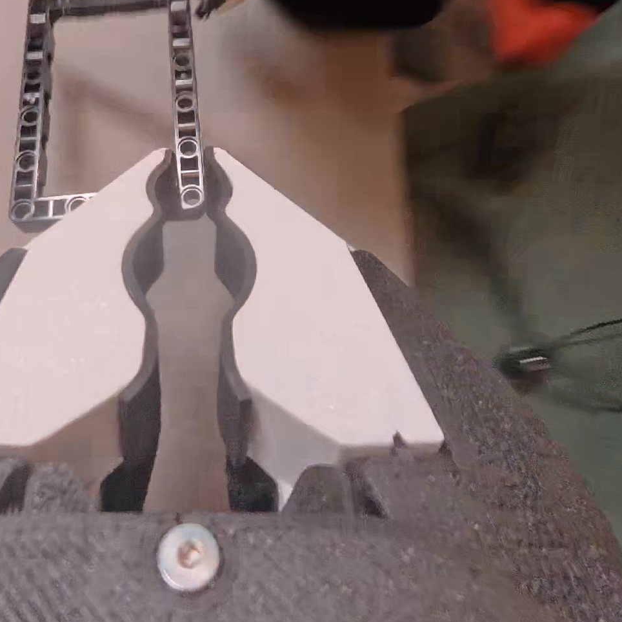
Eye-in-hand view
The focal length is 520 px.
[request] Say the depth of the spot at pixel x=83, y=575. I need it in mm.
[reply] 51 mm.
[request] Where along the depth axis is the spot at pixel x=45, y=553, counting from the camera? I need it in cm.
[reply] 5.2 cm.
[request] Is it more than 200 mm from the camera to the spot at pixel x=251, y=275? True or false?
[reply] False.
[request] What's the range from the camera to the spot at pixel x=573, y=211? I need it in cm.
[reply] 31.6 cm.
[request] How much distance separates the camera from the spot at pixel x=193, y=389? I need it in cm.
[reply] 20.7 cm.
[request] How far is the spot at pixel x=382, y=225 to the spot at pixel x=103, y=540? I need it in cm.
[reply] 26.2 cm.
